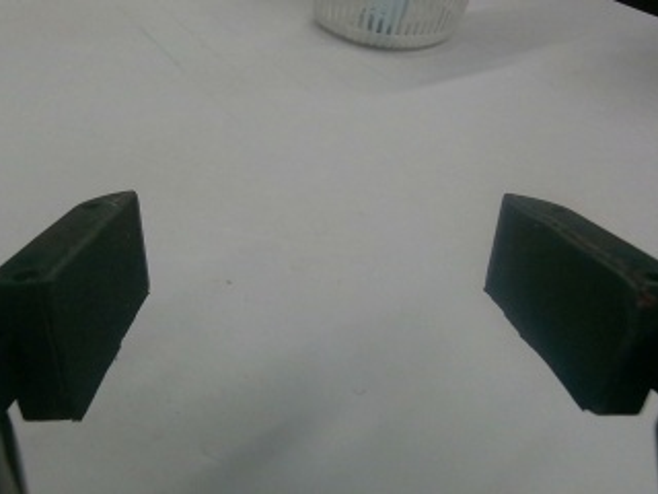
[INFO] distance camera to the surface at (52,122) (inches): 8.6
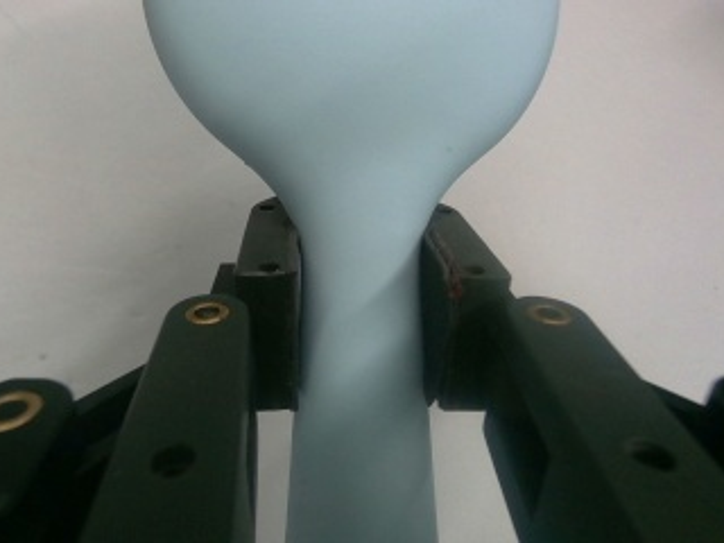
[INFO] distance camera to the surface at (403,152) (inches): 3.2
